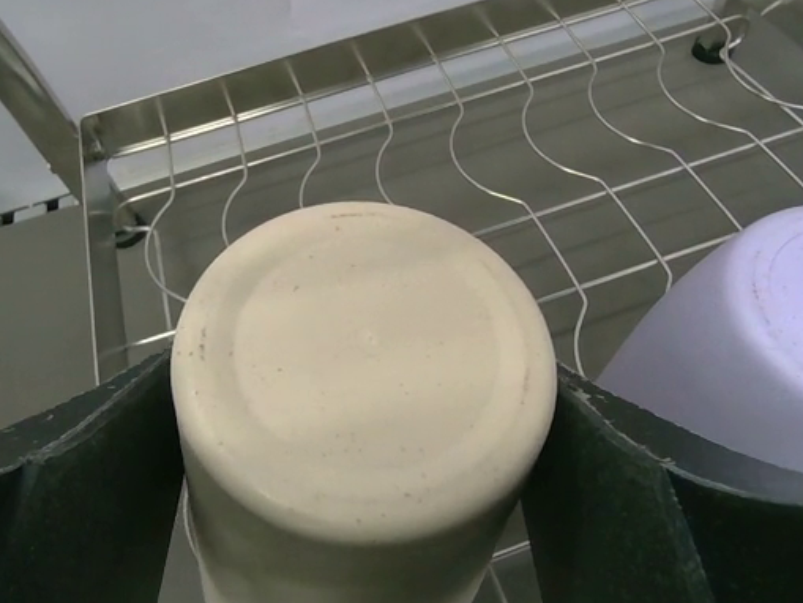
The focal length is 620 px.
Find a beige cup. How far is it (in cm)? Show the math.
Pixel: (363, 303)
Edge pixels: (177, 422), (551, 422)
Span in the image = 551 - 177 = 374 px
Real span ~ 5.9 cm
Depth = focal length * real span / span in the image = 620 * 5.9 / 374 = 9.8 cm
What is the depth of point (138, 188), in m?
0.360
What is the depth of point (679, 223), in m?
0.324
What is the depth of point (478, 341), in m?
0.103
